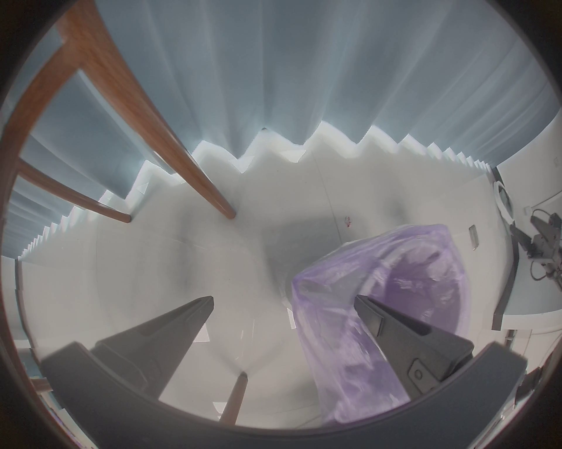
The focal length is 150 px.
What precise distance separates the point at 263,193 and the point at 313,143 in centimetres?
24.8

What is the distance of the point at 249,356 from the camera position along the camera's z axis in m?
0.29

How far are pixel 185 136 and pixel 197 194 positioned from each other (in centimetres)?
16.2

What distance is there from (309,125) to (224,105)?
0.698ft

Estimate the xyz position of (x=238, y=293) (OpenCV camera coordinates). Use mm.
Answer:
(-99, 162, 332)

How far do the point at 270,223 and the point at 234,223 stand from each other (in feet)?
0.30

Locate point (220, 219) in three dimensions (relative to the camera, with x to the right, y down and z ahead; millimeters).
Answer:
(-153, -15, 372)

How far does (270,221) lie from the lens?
0.38 meters

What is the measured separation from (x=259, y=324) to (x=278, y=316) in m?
0.05

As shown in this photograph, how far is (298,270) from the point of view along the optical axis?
355 millimetres

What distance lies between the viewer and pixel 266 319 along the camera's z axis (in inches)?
12.65

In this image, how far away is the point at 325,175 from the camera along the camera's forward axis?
42.3 cm

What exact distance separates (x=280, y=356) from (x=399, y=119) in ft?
2.63

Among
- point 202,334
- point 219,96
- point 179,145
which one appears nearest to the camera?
point 179,145

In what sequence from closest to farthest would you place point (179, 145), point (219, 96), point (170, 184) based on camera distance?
1. point (179, 145)
2. point (219, 96)
3. point (170, 184)

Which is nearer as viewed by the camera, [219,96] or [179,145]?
[179,145]

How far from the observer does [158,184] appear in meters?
0.39

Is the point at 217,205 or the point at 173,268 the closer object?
the point at 217,205

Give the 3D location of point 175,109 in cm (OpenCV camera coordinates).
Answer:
(-23.3, -25.7, 23.8)

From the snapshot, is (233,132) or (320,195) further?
(320,195)

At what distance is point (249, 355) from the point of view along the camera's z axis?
292 millimetres

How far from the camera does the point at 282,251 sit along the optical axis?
363 mm

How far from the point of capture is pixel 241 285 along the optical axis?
0.34m
